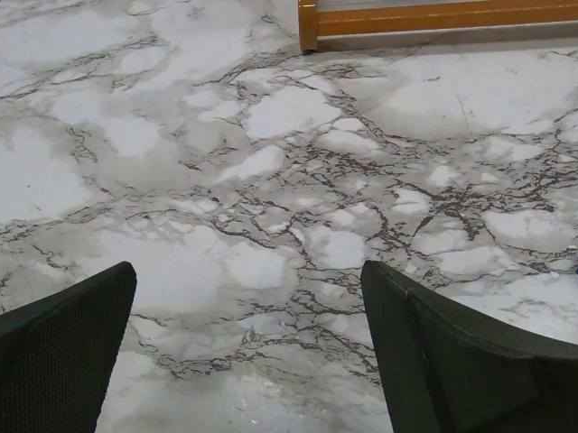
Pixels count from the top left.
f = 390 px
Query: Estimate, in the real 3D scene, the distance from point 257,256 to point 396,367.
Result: 4.0 inches.
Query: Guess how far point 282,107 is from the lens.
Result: 9.8 inches.
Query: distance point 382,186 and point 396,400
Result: 4.8 inches.
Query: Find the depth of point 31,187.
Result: 9.3 inches.
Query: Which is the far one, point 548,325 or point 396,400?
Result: Point 548,325.
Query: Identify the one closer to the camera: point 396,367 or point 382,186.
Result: Point 396,367.
